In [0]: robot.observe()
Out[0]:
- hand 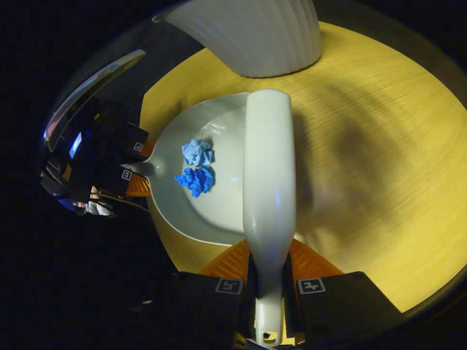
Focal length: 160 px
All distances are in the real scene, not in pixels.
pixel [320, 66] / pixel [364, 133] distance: 0.14 m
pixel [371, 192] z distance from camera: 0.12 m
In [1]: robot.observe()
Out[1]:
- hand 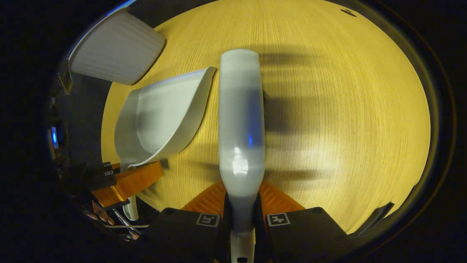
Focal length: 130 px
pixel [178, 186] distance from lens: 0.18 m
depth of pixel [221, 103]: 0.10 m
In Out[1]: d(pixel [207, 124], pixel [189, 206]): 0.11 m
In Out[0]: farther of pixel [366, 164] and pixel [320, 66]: pixel [320, 66]
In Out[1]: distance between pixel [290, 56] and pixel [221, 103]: 0.12 m
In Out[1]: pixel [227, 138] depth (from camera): 0.09 m
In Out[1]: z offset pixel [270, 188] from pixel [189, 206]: 0.03 m
